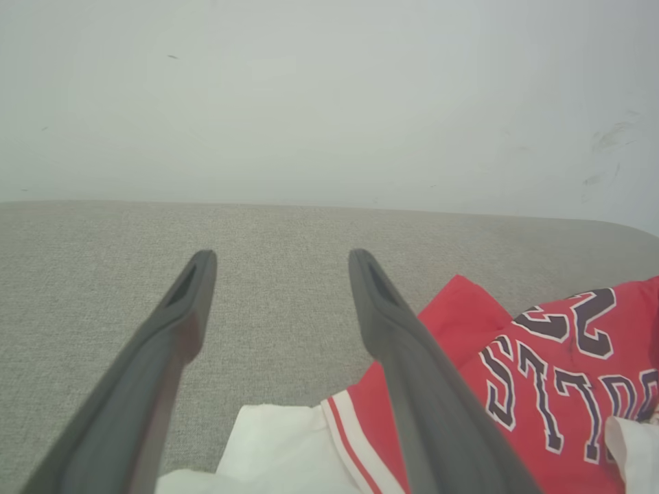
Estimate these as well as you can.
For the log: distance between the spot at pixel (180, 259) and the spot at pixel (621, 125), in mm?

875

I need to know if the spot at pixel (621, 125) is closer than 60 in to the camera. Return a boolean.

True

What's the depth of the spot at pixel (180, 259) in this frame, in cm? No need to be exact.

31

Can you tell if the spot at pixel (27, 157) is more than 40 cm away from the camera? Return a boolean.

True

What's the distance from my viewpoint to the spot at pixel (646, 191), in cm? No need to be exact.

82

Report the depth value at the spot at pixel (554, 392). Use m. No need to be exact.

0.24

